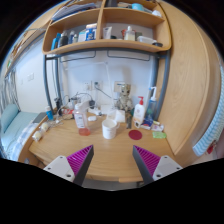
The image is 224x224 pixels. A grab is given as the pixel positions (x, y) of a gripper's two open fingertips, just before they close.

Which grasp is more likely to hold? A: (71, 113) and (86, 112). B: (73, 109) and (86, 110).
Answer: B

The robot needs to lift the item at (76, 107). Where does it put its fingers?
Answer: [[72, 112], [86, 109]]

